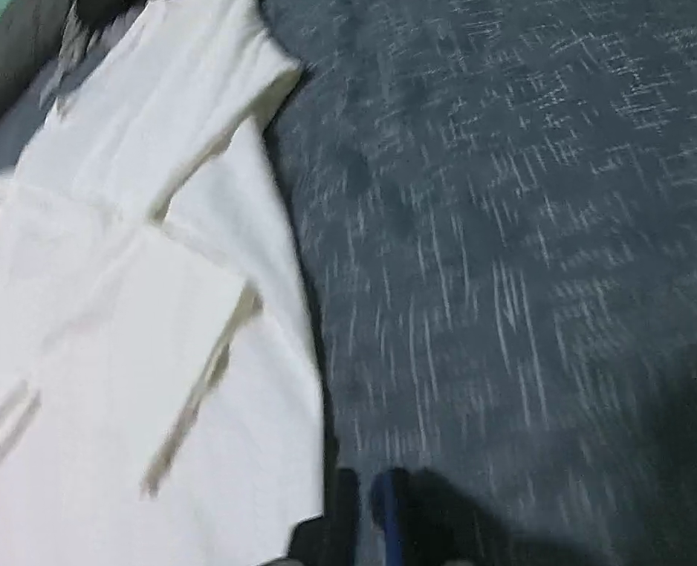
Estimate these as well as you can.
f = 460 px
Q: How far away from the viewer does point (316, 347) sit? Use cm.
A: Point (316, 347) sits about 16.3 cm away.
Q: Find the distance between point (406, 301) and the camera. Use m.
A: 0.150 m.
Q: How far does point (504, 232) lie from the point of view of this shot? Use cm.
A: 14.3 cm.
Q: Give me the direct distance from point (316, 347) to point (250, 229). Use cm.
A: 6.6 cm
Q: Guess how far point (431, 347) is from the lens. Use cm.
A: 13.9 cm.
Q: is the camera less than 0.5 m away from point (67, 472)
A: Yep
